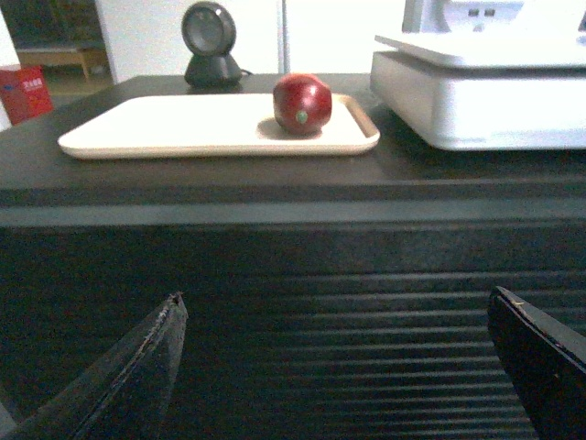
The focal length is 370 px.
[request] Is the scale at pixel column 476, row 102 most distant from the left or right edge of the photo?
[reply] Left.
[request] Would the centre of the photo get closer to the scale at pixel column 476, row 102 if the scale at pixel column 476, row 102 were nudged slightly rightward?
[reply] No.
